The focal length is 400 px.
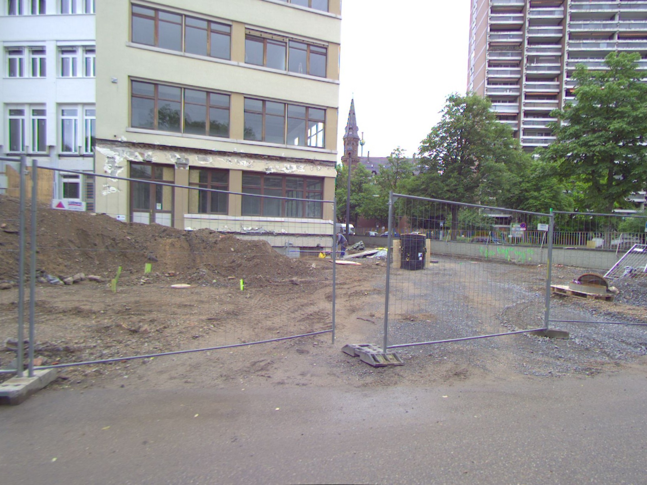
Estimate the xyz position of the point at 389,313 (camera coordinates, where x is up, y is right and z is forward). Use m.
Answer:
(-1.29, 1.25, 7.49)

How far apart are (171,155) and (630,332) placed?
21.3 m

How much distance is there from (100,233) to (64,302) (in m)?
5.68

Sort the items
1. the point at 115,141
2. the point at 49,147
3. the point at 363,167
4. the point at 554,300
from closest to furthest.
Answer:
the point at 554,300, the point at 115,141, the point at 49,147, the point at 363,167

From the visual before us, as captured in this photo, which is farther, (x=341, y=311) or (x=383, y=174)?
(x=383, y=174)

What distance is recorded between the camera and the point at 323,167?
25.0 meters

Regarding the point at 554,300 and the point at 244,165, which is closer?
the point at 554,300

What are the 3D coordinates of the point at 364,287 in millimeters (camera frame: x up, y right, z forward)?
(-1110, 1063, 10130)

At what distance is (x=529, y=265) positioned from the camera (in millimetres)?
17557

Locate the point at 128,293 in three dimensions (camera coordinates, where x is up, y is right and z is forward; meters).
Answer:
(-0.98, -3.88, 8.06)

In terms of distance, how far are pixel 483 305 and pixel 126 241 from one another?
10.1 m

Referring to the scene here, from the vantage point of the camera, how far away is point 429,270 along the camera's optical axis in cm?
1587

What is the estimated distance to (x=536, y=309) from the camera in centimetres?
803

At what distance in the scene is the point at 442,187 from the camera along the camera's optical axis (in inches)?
1418

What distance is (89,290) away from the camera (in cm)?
809

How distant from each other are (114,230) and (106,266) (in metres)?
1.33

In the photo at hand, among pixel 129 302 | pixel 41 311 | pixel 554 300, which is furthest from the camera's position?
pixel 554 300

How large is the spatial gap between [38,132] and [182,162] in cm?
1690

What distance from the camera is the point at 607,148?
19.5 m

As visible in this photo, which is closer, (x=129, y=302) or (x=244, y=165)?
(x=129, y=302)

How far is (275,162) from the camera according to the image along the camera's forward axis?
2391cm

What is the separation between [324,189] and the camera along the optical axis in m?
25.1

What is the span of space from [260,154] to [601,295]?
18.7 m
